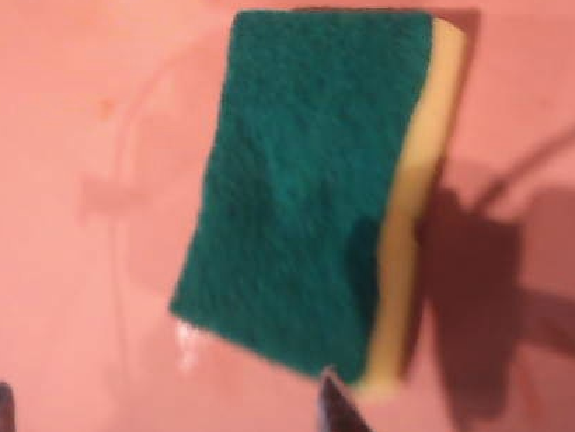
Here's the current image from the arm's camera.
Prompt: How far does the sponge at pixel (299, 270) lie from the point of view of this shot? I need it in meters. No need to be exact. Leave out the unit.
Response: 0.18

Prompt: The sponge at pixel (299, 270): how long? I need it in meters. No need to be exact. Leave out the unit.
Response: 0.10

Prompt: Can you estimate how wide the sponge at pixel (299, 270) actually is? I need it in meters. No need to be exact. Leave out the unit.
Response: 0.07

